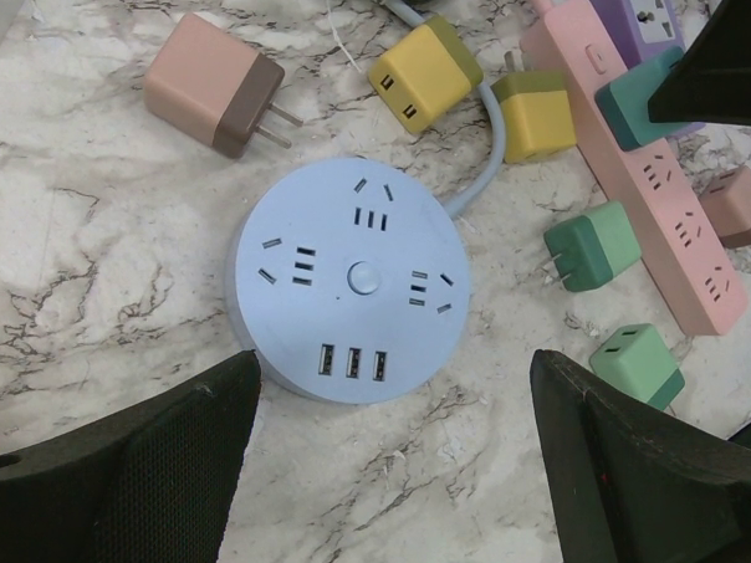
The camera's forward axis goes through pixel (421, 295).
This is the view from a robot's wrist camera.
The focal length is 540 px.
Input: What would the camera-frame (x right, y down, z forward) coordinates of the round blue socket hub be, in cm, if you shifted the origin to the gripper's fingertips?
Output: (-2.4, -2.1, 8.1)
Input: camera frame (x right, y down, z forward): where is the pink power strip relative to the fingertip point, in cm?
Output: (14.0, -9.0, 17.5)
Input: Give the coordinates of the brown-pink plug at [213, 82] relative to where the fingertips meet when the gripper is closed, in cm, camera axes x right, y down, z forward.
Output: (-7.7, -10.4, 6.6)
